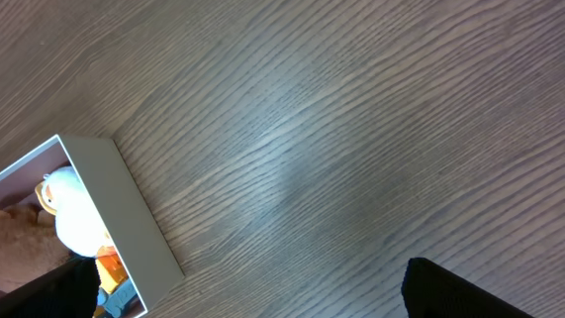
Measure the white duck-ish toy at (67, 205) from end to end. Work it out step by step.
Physical size ≈ 10.6 cm
Opposite edges: (51, 173), (94, 256)
Size in pixels = sqrt((94 - 51)^2 + (256 - 173)^2) = 93 px
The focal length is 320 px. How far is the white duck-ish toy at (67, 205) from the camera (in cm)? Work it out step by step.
Depth = focal length * physical size / size in pixels = 320 * 10.6 / 93 = 36.5 cm
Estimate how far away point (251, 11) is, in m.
0.36
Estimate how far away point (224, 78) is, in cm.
37.0
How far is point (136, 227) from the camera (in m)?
0.35
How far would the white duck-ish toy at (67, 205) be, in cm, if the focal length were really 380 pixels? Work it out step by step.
Depth = focal length * physical size / size in pixels = 380 * 10.6 / 93 = 43.3 cm
